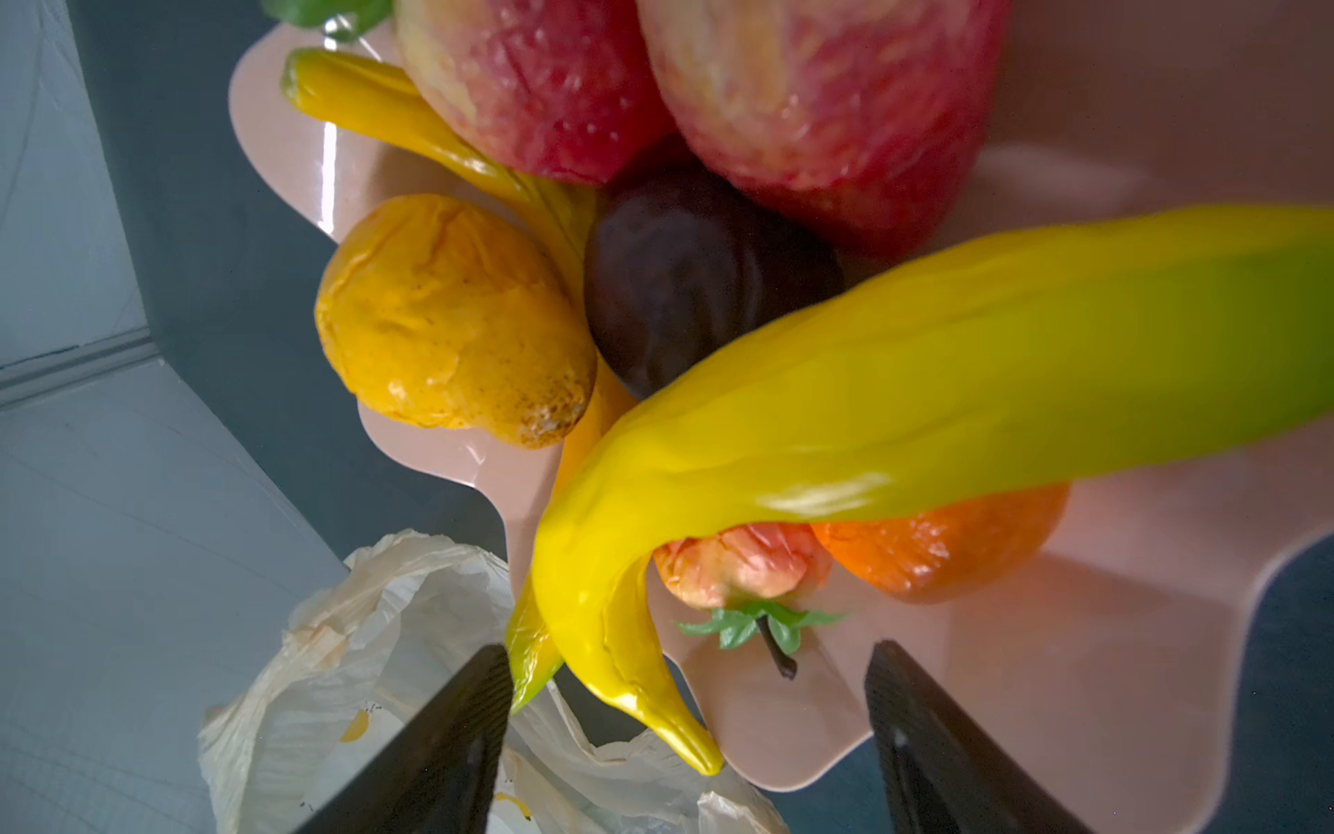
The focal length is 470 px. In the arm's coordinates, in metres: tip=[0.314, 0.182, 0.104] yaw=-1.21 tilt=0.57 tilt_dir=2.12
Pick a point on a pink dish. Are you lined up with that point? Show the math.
Pink dish: pixel (1160, 105)
Going straight down, the gripper lands at: (740, 565)
Error right in the image ≈ 0.044 m
Error up in the image ≈ 0.092 m
Image right, in the arm's axes = (cos(yaw), sin(yaw)) = (cos(-1.21), sin(-1.21)) = (0.353, -0.936)
Image up, in the arm's axes = (-sin(yaw), cos(yaw)) = (0.936, 0.353)
Move = error right · image right + error up · image up = 0.044 · (0.353, -0.936) + 0.092 · (0.936, 0.353) = (0.102, -0.009) m
Target = tip + move = (0.314, 0.182) + (0.102, -0.009) = (0.416, 0.173) m
Length of the move = √(0.102² + (-0.009)²) = 0.102 m
Lined up (within 0.02 m)? 0.102 ≥ 0.02, so no
